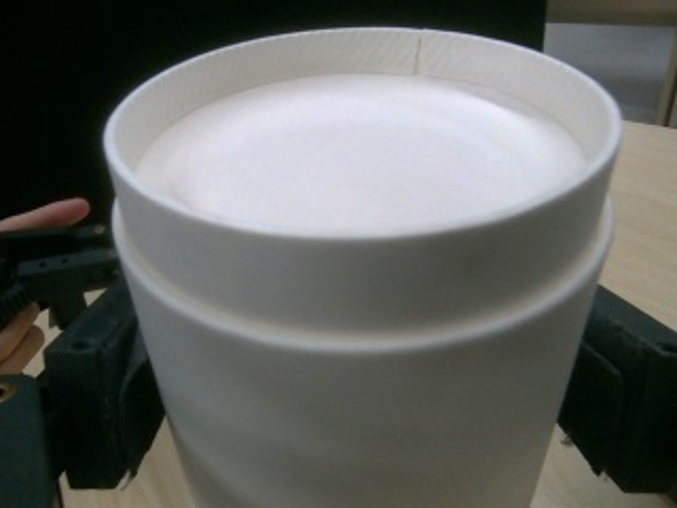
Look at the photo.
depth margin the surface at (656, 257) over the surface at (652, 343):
24.1 centimeters
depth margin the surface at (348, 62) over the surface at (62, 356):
2.3 centimeters
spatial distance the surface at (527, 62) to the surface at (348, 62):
3.0 centimeters
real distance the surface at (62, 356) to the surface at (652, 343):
8.5 centimeters
